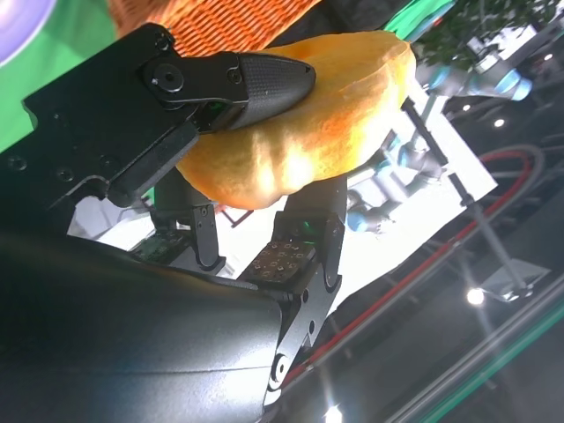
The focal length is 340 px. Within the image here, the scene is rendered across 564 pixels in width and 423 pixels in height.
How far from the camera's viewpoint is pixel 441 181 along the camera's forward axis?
1706 mm

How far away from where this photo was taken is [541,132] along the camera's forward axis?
4448 mm

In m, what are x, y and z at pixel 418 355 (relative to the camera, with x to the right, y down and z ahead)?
(1.289, 1.417, 3.333)

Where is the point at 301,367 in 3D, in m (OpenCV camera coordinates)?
(0.188, 1.898, 4.151)

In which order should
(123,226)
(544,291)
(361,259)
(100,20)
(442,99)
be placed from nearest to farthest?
(100,20)
(123,226)
(442,99)
(361,259)
(544,291)

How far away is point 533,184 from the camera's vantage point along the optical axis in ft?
13.07

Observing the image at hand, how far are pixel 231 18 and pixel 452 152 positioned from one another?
1.84 metres

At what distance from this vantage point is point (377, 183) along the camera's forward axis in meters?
1.73

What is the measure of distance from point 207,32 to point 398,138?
4.161ft

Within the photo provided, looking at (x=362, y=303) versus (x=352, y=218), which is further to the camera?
(x=362, y=303)

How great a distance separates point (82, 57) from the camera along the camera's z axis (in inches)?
12.63

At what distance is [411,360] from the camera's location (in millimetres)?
3328

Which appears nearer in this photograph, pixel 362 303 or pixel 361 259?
pixel 361 259

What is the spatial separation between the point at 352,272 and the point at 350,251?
0.14 m

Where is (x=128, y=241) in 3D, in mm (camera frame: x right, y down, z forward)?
(-483, 95, 1043)

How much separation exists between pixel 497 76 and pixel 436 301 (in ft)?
10.07

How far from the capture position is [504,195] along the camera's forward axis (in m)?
4.17

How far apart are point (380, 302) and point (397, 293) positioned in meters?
0.23

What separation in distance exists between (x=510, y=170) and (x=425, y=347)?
263.0 cm

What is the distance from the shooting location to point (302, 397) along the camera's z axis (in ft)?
12.56

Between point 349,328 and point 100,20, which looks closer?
point 100,20

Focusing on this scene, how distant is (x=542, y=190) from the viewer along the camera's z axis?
3833 mm

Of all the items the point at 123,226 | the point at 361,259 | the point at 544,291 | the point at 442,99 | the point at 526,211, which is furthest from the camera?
the point at 526,211
